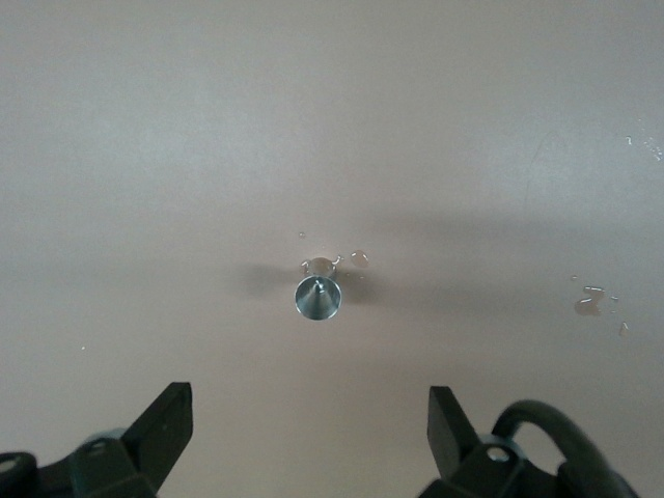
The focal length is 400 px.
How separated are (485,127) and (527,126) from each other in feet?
0.175

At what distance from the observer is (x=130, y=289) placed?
0.528 metres

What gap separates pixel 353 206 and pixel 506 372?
12.34 inches

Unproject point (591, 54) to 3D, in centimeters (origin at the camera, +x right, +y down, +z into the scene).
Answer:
(31.0, -24.1, 48.2)

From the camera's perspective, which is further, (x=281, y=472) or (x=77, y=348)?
(x=281, y=472)

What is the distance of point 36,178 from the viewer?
50.1 centimetres

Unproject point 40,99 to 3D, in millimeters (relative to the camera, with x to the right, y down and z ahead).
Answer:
(-358, -188, 485)

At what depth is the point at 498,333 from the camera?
21.41 inches

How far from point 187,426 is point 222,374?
0.423 meters

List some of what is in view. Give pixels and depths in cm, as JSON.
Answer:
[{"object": "jigger", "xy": [317, 297], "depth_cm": 42.3}]

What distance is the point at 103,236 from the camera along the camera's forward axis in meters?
0.515

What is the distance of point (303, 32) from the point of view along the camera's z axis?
475 millimetres

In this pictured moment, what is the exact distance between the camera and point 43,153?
1.627 ft

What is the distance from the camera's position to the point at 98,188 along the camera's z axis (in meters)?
0.504

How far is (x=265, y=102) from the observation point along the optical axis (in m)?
0.488

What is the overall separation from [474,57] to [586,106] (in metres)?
0.153
